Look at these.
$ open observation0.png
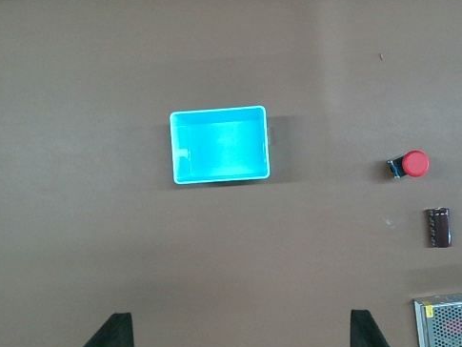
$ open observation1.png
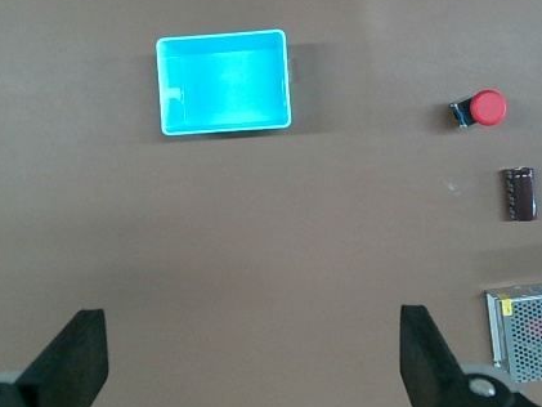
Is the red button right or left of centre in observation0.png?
right
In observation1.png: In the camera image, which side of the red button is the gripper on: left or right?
left
